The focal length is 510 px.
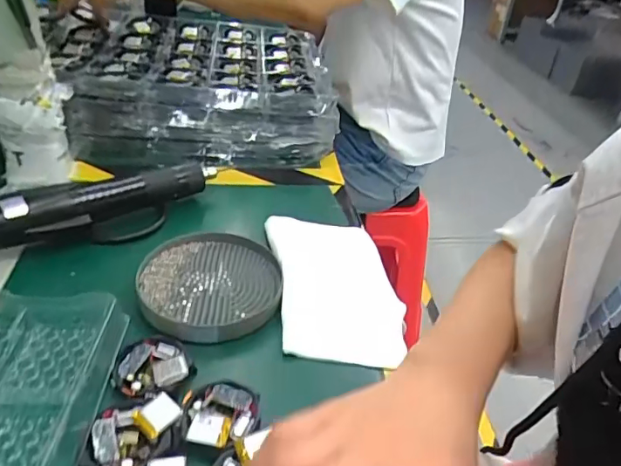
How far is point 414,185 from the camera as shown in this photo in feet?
3.336

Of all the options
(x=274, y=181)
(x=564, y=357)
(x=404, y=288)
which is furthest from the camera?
(x=404, y=288)

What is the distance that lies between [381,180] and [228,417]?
722mm

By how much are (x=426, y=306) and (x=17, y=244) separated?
1268 mm

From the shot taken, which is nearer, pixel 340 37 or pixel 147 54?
pixel 147 54

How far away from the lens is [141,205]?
0.493 meters

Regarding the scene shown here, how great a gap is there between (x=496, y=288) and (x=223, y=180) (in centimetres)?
31.7

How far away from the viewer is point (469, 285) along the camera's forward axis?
0.370 meters

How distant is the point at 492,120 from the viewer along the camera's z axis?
2643 millimetres

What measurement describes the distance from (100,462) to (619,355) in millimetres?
273

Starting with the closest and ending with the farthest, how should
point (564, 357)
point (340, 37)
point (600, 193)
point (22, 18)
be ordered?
point (600, 193) → point (564, 357) → point (22, 18) → point (340, 37)

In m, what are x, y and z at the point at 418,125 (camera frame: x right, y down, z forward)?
(0.200, -0.199, 0.936)

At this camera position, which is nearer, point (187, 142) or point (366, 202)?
point (187, 142)

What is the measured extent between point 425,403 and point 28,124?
1.422ft

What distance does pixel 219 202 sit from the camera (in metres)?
0.585

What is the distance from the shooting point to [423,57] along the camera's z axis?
85.3 centimetres

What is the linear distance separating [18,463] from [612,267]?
0.328 meters

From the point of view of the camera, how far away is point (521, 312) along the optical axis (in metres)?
0.324

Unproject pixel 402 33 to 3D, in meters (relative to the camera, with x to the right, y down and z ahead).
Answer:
(0.142, -0.307, 0.779)

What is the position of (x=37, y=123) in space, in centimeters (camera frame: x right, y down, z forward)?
(-25.4, -10.2, 47.9)

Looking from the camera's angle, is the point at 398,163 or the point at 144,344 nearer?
the point at 144,344

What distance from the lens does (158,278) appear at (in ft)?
1.359

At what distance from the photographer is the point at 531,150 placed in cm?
241.8
